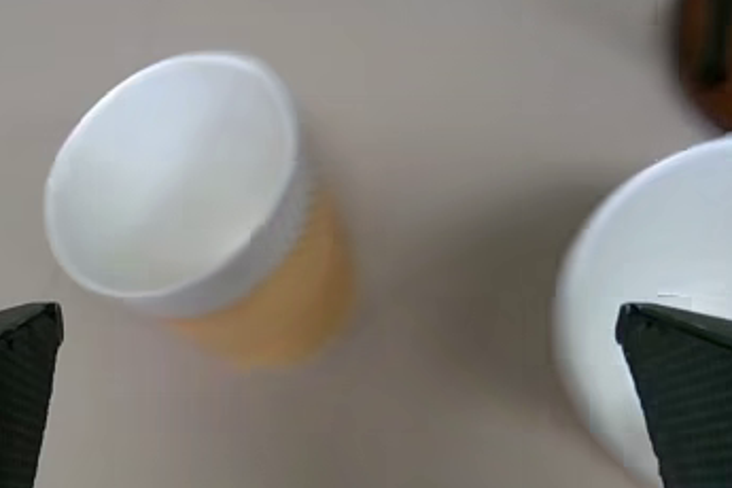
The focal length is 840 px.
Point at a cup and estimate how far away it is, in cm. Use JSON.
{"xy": [192, 211], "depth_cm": 23.4}
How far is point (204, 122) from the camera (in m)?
0.234
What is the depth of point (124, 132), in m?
0.235
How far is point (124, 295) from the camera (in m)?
0.206
